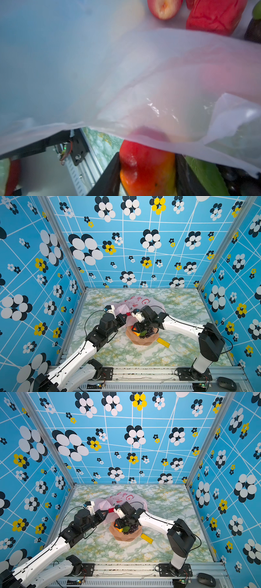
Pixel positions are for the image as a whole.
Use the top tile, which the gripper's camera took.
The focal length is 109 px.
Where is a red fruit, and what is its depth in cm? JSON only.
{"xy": [214, 15], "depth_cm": 13.5}
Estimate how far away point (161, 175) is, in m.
0.08
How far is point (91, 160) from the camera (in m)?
0.30
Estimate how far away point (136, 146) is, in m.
0.08
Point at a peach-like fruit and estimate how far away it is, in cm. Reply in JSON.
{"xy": [164, 8], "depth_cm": 17.9}
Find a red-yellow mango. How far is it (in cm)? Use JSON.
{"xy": [148, 167], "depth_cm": 7.7}
